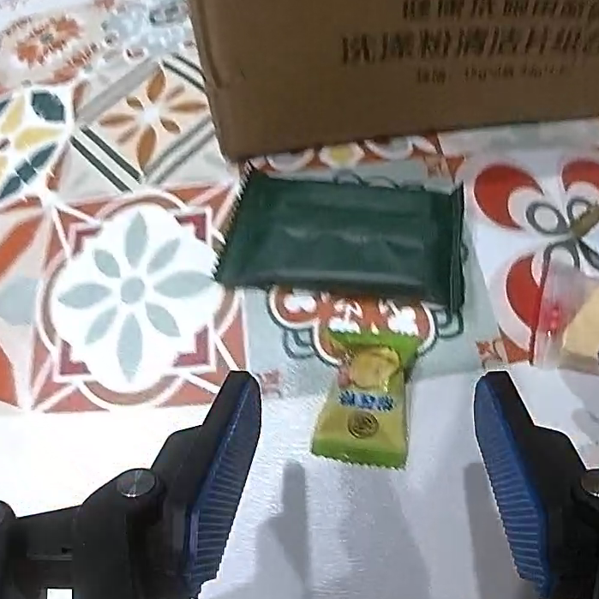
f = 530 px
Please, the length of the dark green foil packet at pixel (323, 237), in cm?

8.9 cm.

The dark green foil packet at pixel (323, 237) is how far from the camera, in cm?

19.7 cm.

